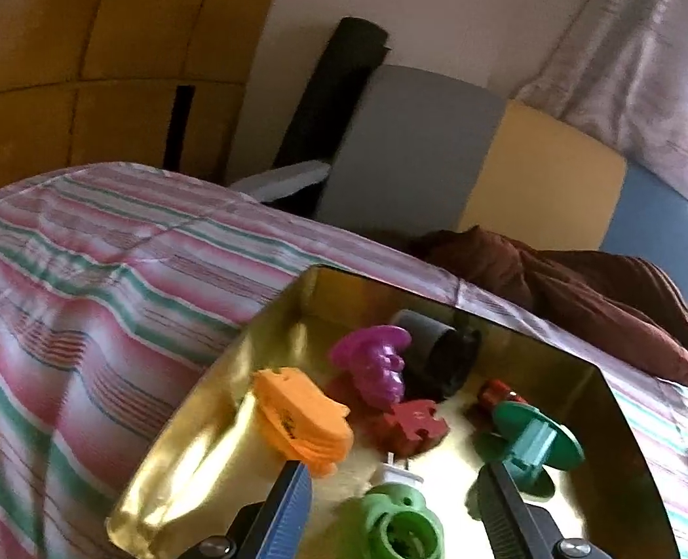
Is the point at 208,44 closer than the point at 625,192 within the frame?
No

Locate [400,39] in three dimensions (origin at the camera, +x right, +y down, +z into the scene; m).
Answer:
(0.153, -0.809, 1.163)

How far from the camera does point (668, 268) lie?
2.901ft

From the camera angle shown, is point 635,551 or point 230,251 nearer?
point 635,551

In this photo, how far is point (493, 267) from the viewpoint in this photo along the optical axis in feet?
1.770

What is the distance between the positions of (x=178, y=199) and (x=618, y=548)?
2.115ft

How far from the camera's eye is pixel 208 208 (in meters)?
0.549

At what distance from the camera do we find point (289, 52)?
4.196 ft

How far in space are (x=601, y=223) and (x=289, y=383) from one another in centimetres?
102.4

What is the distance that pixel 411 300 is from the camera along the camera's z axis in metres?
0.334

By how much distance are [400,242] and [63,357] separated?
0.918 m

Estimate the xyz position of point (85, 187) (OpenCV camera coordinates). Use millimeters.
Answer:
(-414, -167, 542)

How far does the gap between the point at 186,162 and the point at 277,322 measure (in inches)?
44.30

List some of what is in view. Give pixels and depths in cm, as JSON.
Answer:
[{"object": "gold tray", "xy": [618, 421], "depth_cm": 24.5}]

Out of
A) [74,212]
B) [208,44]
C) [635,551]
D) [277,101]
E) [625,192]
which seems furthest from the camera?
[277,101]

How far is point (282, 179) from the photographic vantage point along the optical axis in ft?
2.760

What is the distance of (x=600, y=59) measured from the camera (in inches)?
34.97

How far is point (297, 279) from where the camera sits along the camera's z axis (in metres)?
0.307
